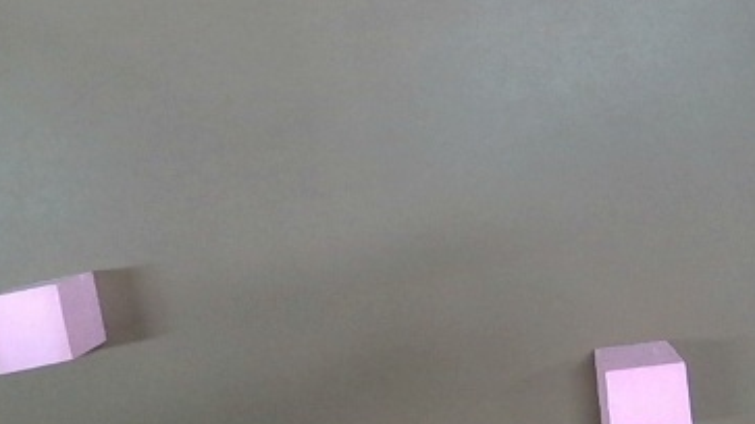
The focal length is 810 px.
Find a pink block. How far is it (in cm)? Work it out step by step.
Location: (641, 391)
Opposite edges: (600, 402), (689, 391)
Size in the image = √((689 − 600)² + (402 − 391)²) = 90 px
True size ≈ 6.7 cm
Distance from the camera = focal length × true size ÷ size in the image = 810 × 6.7 ÷ 90 = 60.3 cm
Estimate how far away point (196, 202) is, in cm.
65.8
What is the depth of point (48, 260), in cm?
66.5
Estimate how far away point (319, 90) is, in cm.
65.0
